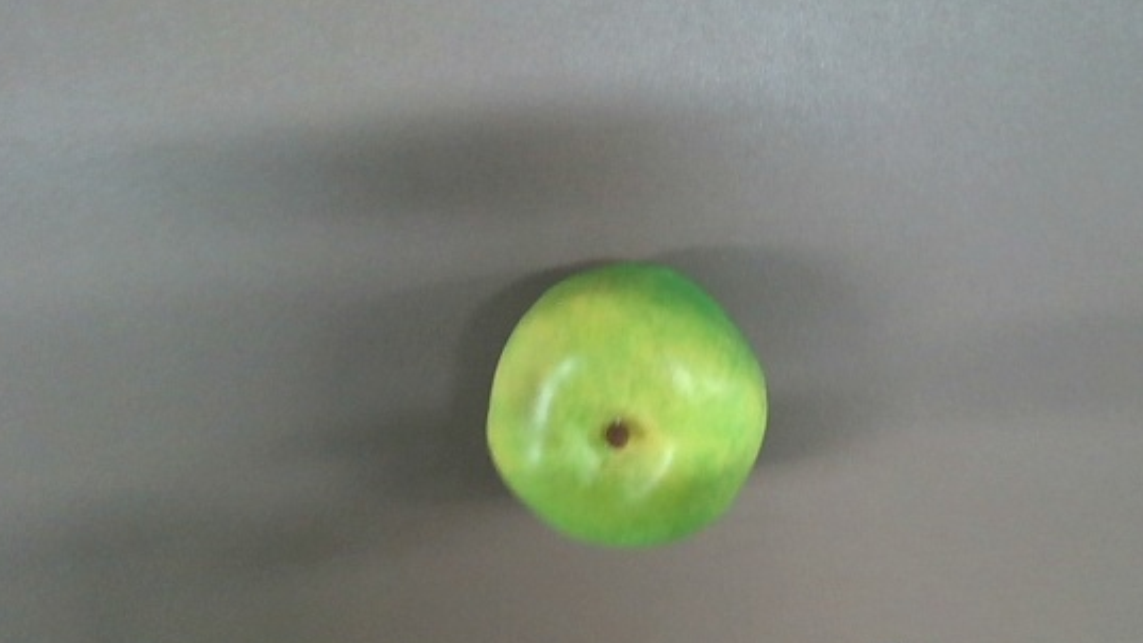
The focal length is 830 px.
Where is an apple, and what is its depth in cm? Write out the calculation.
Position in the image: (626, 403)
Edge pixels: (527, 310), (725, 508)
Span in the image = √((725 - 527)² + (508 - 310)²) = 280 px
Actual span ≈ 7.9 cm
Depth = focal length × actual span / span in the image = 830 × 7.9 / 280 = 23.4 cm
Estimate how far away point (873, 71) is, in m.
0.25
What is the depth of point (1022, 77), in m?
0.26
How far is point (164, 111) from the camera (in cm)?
24.7
